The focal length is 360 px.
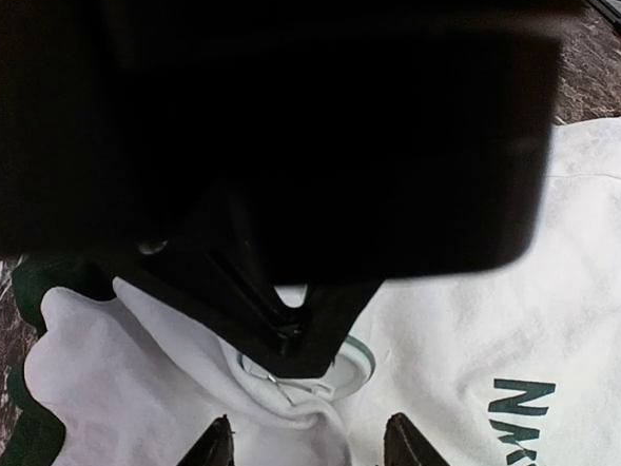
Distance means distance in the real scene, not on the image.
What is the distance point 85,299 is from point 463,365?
0.175 m

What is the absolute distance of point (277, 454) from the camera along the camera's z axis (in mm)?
128

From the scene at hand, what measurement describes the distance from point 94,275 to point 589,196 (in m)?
0.284

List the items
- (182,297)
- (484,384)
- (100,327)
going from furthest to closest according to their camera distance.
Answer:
1. (100,327)
2. (484,384)
3. (182,297)

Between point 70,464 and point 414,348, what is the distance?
18.3 cm

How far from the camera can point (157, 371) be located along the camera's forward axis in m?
0.155

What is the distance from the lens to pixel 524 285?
0.150 metres

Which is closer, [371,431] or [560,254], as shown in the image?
[371,431]

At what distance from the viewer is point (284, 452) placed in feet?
0.421

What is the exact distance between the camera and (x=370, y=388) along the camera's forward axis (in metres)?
0.139

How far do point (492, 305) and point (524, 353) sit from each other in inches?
1.07

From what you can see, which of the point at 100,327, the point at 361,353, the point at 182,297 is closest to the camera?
the point at 182,297

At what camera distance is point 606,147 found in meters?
0.173

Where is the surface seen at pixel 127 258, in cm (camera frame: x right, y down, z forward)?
(-3.3, 0.5, 5.9)

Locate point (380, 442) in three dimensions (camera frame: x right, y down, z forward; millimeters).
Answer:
(28, 82, 124)

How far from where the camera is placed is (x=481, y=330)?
0.143 meters

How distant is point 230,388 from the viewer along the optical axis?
131 mm

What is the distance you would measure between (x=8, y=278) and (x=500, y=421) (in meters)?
0.331

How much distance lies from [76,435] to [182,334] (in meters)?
0.092

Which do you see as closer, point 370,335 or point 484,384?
point 484,384

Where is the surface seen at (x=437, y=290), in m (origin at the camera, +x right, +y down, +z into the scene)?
(0.058, 0.026, 0.158)

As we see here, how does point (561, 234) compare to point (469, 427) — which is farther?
point (561, 234)

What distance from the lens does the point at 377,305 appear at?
0.160 meters
